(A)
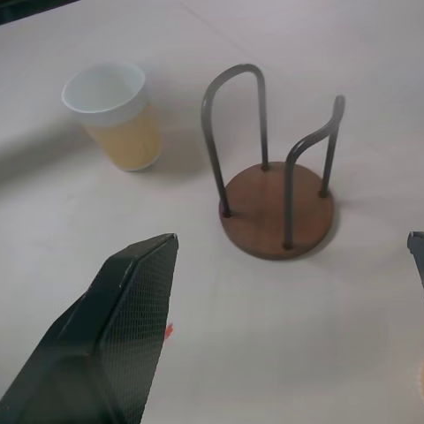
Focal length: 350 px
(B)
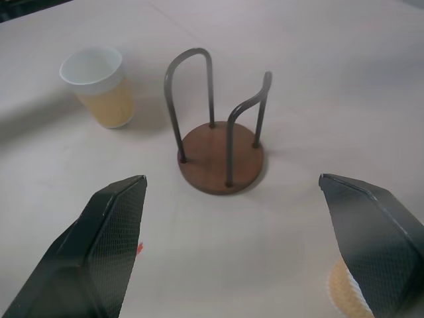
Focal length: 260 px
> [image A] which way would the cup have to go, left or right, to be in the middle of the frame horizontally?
right
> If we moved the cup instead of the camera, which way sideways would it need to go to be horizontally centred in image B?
right
